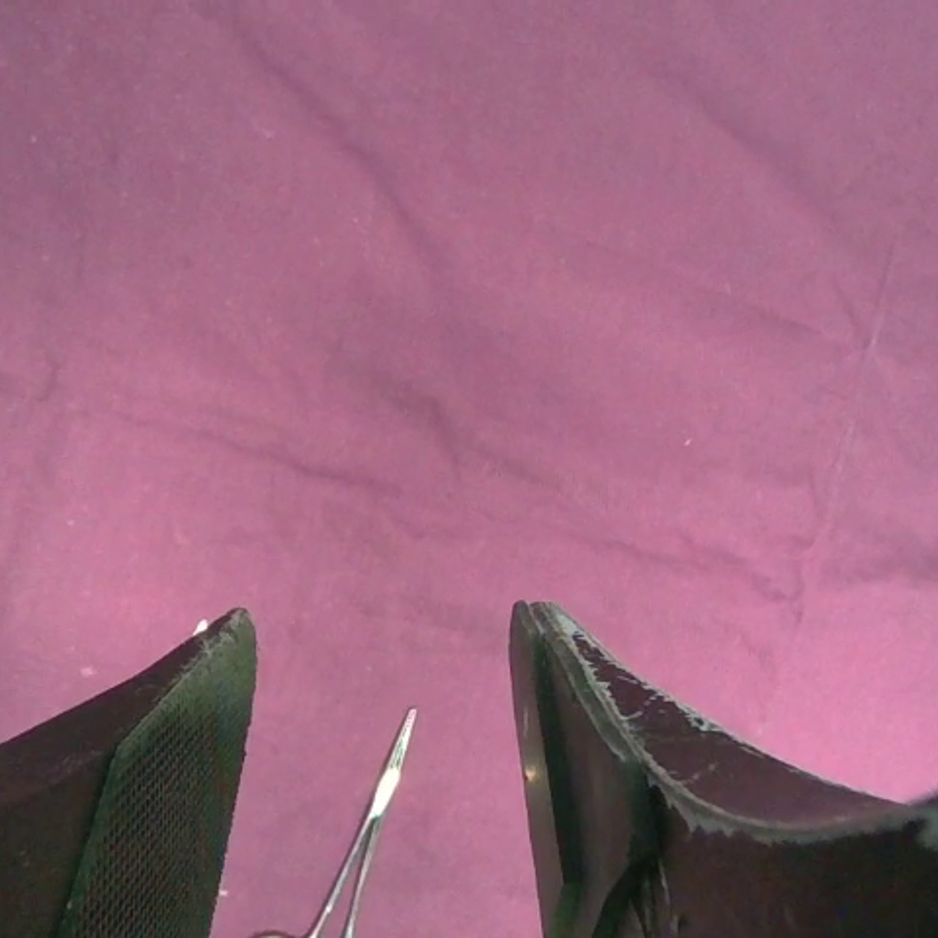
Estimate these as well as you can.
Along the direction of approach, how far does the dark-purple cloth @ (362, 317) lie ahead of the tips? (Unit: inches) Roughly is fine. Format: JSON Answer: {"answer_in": 6}
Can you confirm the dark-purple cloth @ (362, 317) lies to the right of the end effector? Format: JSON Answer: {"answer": false}
